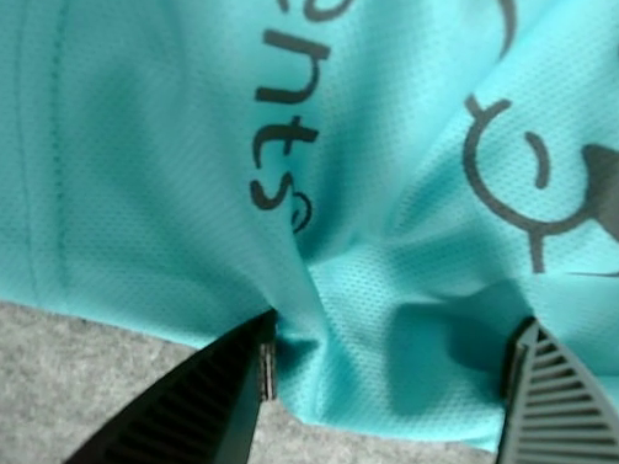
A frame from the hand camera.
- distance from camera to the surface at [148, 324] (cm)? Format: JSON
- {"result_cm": 12.2}
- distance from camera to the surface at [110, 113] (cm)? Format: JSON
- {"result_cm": 11.0}
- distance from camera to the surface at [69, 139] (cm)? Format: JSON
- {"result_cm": 11.1}
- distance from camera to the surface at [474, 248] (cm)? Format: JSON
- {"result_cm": 11.8}
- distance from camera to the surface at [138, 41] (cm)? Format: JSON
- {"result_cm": 10.6}
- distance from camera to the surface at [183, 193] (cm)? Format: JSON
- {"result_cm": 11.3}
